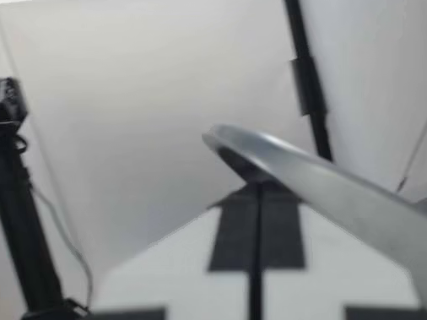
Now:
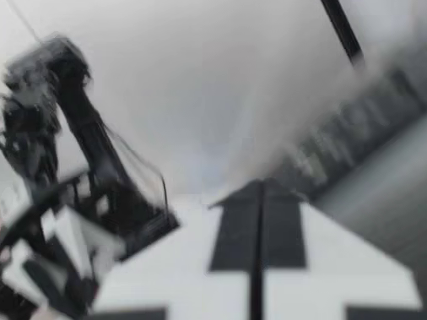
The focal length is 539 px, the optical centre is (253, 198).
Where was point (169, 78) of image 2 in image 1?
[140, 179]
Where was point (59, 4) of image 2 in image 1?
[52, 80]
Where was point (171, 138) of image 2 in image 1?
[124, 240]
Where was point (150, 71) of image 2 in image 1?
[123, 168]
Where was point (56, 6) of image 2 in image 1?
[48, 81]
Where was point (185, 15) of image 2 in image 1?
[173, 124]
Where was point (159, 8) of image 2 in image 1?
[150, 111]
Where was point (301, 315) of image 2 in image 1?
moved
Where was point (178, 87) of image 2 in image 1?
[146, 191]
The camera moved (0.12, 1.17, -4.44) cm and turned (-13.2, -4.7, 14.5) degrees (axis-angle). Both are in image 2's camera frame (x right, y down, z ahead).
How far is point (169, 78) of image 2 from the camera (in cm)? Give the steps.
In image 1: (140, 179)
Lens distortion: small
With the camera's turn undone = (140, 179) rotated by (13.2, 4.7, -14.5) degrees = (166, 78)
Shift in x = 166 - 169 = -3 px, too small to triangulate
Depth by eye ≈ 88.1 cm
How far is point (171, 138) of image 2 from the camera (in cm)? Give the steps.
In image 1: (124, 240)
Lens distortion: small
With the camera's turn undone = (124, 240) rotated by (13.2, 4.7, -14.5) degrees = (168, 142)
Shift in y = 142 - 138 = 4 px, too small to triangulate
Depth by eye ≈ 94.3 cm
